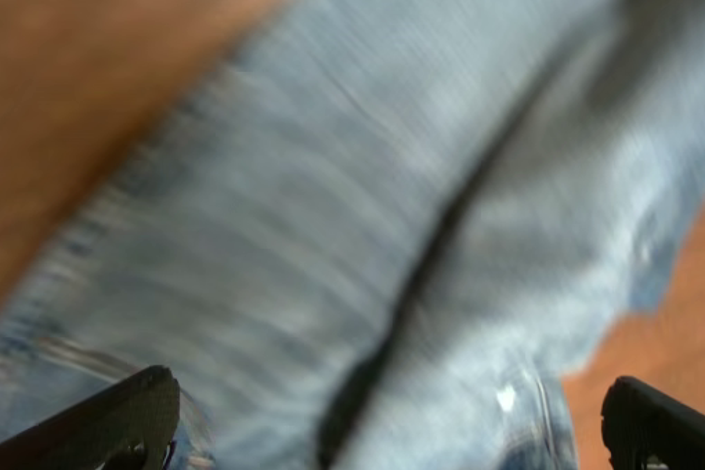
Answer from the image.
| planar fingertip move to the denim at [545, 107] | 7.5 cm right and 3.1 cm up. |
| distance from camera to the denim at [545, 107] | 22.0 cm. |
